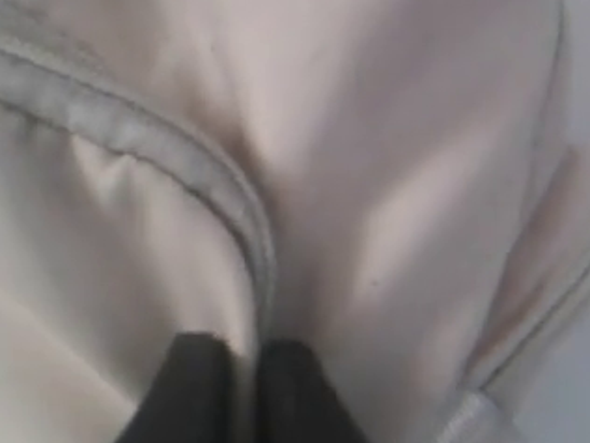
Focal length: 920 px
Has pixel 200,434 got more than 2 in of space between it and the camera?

Yes

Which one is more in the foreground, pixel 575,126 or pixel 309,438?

Pixel 309,438

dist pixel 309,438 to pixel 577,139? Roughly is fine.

9 in

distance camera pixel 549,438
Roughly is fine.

12 in

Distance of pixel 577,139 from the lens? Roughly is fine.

12 in

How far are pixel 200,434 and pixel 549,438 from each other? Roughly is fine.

9 in

